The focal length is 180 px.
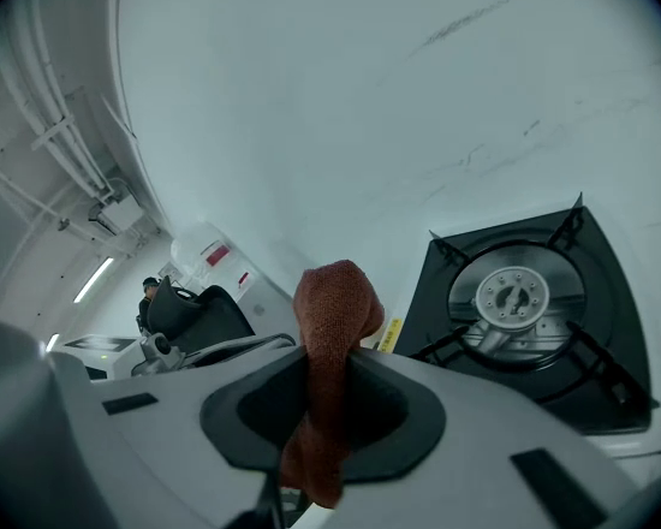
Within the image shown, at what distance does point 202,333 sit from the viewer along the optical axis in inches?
21.05

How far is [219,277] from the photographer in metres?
0.931

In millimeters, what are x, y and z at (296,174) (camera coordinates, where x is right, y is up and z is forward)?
(-71, 187, 351)

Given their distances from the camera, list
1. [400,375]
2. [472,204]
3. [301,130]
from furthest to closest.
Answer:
[301,130], [472,204], [400,375]

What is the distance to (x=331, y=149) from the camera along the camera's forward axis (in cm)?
26.9

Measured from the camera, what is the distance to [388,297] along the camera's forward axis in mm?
511

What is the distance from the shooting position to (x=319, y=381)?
0.088 meters

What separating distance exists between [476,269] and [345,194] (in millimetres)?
248

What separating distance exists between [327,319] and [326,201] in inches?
12.38

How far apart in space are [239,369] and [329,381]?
0.046 meters

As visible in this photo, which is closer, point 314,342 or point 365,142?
point 314,342

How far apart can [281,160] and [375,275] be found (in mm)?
354

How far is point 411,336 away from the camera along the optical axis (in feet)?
0.574

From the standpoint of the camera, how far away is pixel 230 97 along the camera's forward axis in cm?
26.1

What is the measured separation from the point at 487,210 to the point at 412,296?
0.166 metres

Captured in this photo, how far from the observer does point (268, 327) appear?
103.7 cm

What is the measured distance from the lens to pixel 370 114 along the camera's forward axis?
197mm

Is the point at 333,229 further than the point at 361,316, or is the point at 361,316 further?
the point at 333,229

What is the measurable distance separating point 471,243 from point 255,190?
50.9 centimetres

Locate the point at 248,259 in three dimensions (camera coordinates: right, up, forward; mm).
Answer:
(-490, 30, 1022)

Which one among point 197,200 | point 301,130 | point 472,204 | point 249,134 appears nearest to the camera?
point 472,204

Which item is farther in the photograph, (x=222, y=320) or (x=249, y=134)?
(x=222, y=320)

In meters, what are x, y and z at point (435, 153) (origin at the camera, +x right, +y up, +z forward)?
(0.138, 0.143, 0.194)
